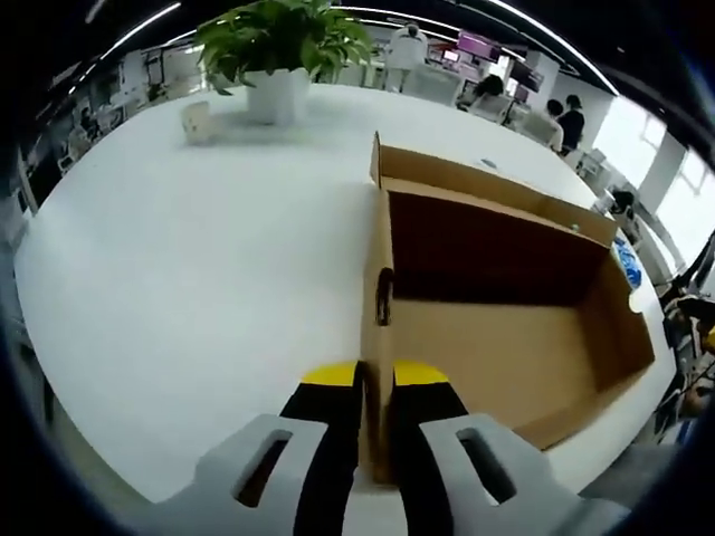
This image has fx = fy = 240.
The distance from the camera to the spot at (278, 135) comes out to 379 mm.
From the viewpoint of this photo, the brown cardboard shoe box seen at (503, 357) is 172 mm away.
The spot at (406, 92) appears at a camera distance of 1643 mm.
The distance from the camera to the small cup seen at (199, 121) comes out to 315 mm.
The picture puts the table seen at (179, 257) at a depth of 192 mm.
The picture puts the spot at (296, 407) at a depth of 72 mm.
In this photo, of the spot at (521, 277) and the spot at (373, 134), the one closer to the camera is the spot at (521, 277).
